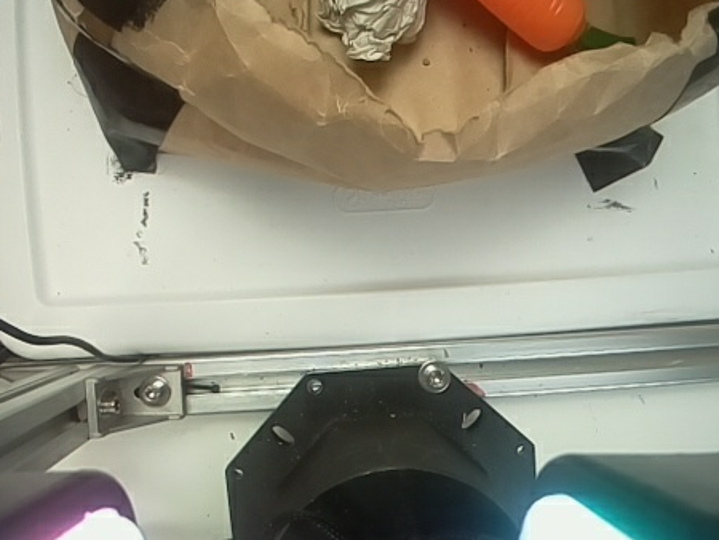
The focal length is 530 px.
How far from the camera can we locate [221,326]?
28.8 cm

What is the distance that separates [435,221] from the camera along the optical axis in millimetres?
293

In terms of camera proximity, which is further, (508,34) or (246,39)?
(508,34)

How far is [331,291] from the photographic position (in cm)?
29.1

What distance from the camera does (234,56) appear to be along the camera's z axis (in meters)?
0.150

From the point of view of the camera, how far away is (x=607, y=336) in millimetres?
291

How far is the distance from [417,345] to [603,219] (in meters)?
0.121

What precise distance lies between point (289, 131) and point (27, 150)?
214 millimetres

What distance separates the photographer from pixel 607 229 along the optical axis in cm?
29.5

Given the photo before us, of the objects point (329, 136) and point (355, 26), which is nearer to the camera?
point (329, 136)

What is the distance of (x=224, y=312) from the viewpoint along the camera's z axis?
289 millimetres

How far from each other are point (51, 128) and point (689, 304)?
37.1 cm

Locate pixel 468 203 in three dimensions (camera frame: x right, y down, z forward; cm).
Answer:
(5.9, -3.6, 29.3)

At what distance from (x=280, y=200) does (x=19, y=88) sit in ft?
0.555

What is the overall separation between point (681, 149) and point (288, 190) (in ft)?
0.707

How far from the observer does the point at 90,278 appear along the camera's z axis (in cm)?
29.0

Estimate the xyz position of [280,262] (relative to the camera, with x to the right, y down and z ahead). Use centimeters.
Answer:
(-4.3, -0.4, 29.1)

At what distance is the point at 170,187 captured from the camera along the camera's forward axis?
29.2 centimetres

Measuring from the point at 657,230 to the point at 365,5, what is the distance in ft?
0.635

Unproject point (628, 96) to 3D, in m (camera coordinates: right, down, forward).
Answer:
(0.081, -0.052, 0.165)

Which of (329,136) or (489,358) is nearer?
(329,136)
